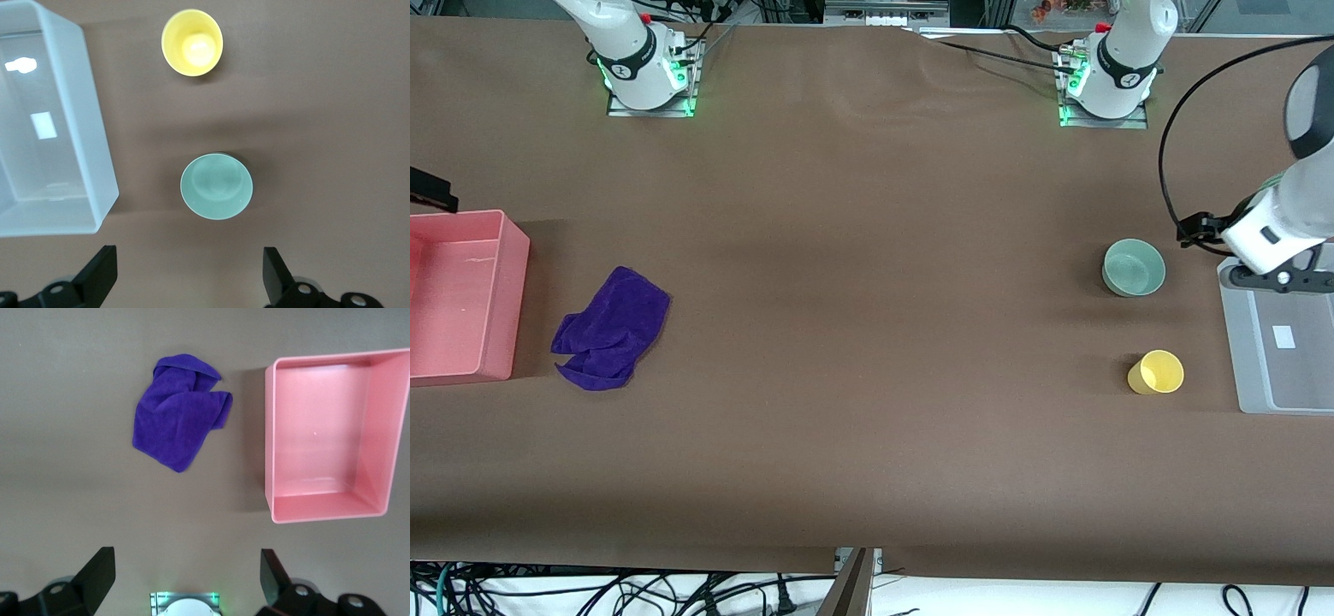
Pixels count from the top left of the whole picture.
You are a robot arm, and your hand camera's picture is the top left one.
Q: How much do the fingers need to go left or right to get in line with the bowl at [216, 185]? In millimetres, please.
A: 27 millimetres to the right, more or less.
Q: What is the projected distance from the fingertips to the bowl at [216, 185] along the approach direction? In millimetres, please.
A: Looks like 297 millimetres.
